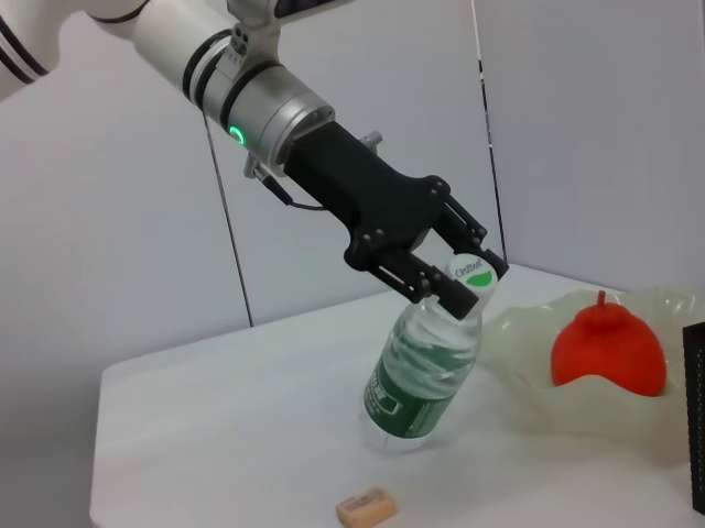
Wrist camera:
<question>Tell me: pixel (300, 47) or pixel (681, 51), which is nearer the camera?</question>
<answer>pixel (681, 51)</answer>
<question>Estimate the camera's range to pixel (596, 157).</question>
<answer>approximately 78.9 cm</answer>
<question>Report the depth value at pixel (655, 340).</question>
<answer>approximately 52.2 cm</answer>
